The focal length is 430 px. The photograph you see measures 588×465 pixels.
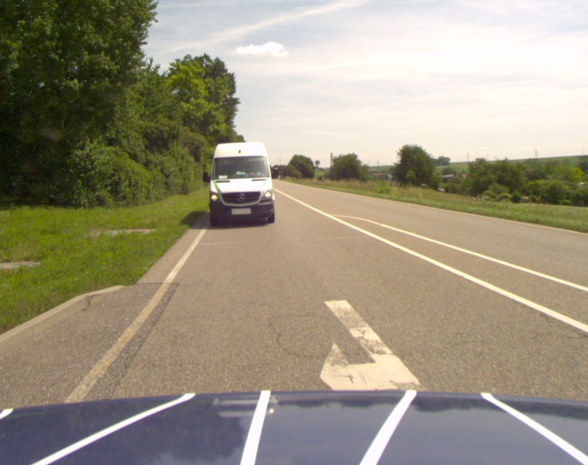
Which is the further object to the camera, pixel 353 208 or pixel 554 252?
pixel 353 208

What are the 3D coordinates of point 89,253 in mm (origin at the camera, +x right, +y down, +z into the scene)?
(-4546, 446, 9373)

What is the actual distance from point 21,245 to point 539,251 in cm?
1134

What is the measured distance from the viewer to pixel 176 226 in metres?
13.0

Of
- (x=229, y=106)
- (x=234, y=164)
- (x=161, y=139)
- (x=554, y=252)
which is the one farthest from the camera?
(x=229, y=106)

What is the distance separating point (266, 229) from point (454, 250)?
17.2 feet

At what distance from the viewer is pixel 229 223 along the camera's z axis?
487 inches

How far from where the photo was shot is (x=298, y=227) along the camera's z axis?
12716 millimetres

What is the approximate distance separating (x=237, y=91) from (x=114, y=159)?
2044 inches

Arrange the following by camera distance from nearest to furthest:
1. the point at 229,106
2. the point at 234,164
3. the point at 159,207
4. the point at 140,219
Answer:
the point at 234,164
the point at 140,219
the point at 159,207
the point at 229,106

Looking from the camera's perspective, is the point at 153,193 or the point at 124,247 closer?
the point at 124,247

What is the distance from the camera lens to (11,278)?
7.08m

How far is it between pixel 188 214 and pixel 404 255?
10.1m

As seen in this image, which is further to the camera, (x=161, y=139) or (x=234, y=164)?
(x=161, y=139)

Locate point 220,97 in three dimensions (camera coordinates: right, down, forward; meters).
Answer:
(-9.87, -17.96, 54.65)

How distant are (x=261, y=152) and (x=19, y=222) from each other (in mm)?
7297

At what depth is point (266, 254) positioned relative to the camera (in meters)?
8.95

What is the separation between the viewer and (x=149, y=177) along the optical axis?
70.6 feet

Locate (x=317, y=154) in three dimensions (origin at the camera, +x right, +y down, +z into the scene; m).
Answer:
(2.51, -9.10, 49.37)

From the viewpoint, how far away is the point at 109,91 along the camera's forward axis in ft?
54.6

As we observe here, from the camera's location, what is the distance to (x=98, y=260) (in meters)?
8.24

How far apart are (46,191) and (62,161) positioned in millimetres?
1181

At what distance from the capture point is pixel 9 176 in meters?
18.6
